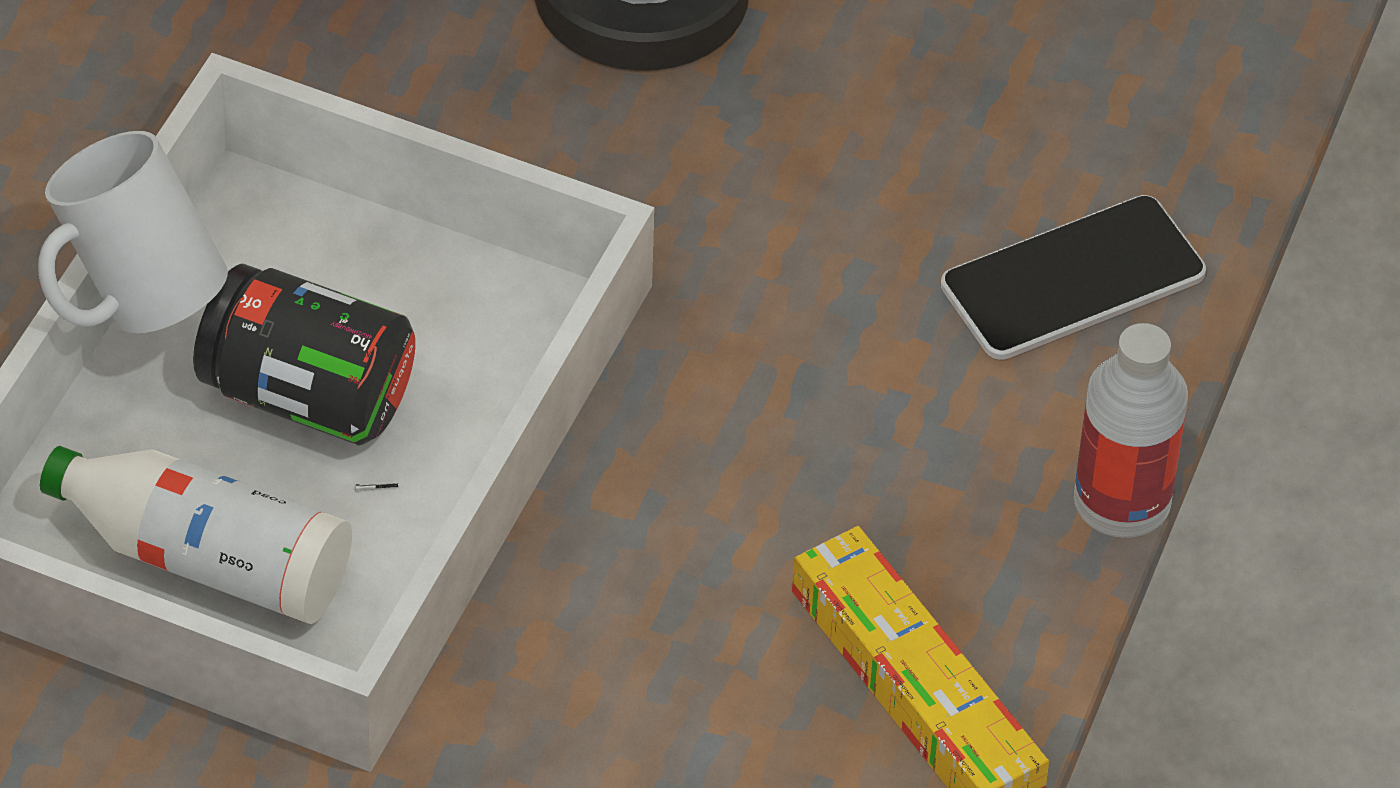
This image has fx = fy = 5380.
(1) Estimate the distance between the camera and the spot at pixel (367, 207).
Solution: 11.0 feet.
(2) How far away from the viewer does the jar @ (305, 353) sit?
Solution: 10.5 feet.
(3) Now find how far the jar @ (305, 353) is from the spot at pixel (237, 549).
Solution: 0.4 feet.
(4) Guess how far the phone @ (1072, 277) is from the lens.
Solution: 10.9 feet.
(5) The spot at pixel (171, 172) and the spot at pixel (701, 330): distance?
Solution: 1.1 feet.
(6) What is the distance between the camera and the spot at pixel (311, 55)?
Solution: 11.3 feet.
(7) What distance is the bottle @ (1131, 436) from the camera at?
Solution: 10.3 feet.
